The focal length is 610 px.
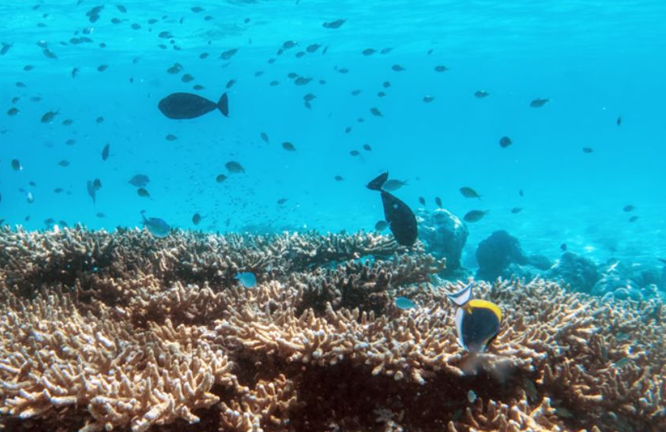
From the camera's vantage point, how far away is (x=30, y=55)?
4164 centimetres

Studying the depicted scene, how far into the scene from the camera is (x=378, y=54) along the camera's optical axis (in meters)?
67.8

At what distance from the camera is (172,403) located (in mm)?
3513

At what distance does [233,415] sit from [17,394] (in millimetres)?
1310

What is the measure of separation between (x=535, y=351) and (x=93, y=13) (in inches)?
595

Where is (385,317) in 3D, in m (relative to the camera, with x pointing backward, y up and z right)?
(-4.78, -0.74, 0.36)

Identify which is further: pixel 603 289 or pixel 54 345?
pixel 603 289

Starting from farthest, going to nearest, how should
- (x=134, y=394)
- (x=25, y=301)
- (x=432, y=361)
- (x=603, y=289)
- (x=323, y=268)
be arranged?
(x=603, y=289) > (x=323, y=268) > (x=25, y=301) > (x=432, y=361) > (x=134, y=394)

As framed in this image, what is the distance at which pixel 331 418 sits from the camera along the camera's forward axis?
4.20m

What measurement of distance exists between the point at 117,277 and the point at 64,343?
166 centimetres

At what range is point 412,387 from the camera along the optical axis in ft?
14.5

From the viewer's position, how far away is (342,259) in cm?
741

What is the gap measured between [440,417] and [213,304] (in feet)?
6.31

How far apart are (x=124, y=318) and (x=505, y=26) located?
4503 cm

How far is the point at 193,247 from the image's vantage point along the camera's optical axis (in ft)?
21.6

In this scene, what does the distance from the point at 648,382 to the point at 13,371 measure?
4.67m

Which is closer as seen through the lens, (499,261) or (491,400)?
(491,400)

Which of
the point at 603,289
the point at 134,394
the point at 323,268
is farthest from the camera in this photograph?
the point at 603,289

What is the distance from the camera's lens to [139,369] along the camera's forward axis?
13.3ft

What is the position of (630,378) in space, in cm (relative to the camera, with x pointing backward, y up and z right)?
(-541, -124, 228)

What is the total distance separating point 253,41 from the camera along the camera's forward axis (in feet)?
148

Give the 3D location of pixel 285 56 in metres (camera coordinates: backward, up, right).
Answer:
(-67.95, 18.27, -5.61)
